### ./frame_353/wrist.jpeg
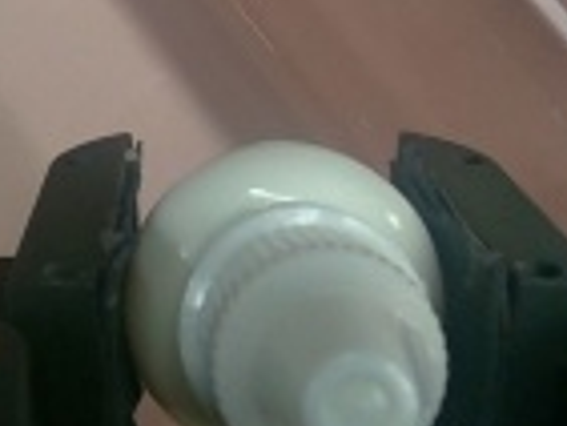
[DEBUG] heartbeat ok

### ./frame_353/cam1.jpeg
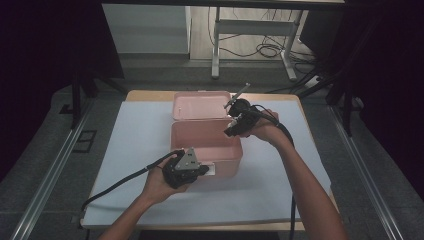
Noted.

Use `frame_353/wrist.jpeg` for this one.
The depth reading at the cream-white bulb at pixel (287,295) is 74 millimetres.
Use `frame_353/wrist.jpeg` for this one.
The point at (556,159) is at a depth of 153 millimetres.
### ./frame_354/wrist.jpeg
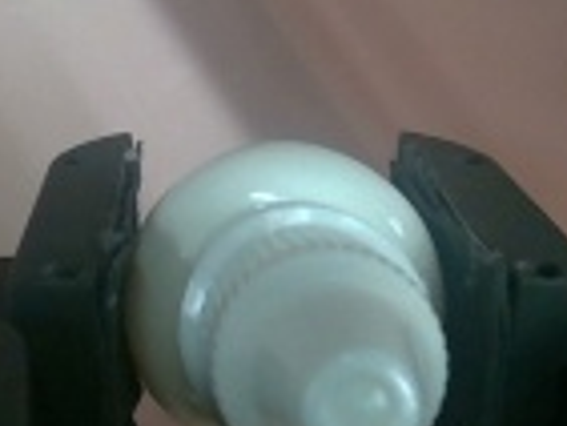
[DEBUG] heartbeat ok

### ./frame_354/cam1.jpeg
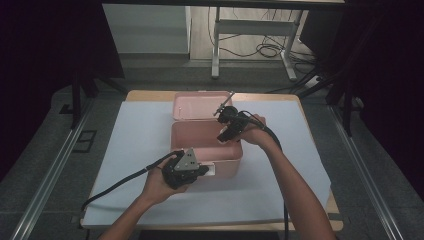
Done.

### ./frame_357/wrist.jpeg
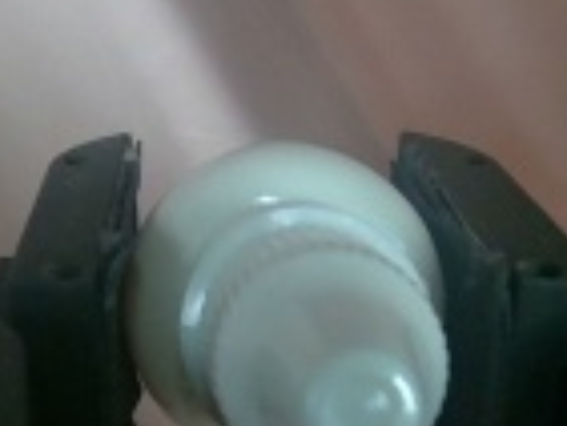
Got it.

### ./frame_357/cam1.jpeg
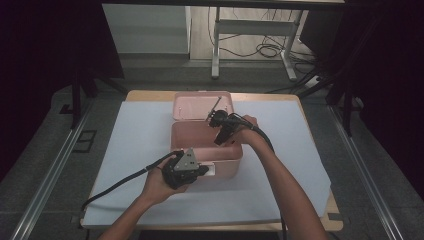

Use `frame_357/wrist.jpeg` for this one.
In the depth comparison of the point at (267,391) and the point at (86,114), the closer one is the point at (267,391).
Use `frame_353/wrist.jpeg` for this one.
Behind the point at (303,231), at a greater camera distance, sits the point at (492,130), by 95 millimetres.
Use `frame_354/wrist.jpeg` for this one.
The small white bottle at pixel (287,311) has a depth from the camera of 74 millimetres.
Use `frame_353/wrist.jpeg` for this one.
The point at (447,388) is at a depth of 87 millimetres.
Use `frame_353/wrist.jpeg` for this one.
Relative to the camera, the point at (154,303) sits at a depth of 82 millimetres.
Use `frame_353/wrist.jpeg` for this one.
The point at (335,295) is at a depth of 73 millimetres.
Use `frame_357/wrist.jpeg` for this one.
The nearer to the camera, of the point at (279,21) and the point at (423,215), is the point at (423,215).
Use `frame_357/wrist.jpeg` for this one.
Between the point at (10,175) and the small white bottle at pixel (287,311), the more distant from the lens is the point at (10,175).
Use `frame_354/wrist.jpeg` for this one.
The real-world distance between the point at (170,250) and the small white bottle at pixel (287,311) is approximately 15 millimetres.
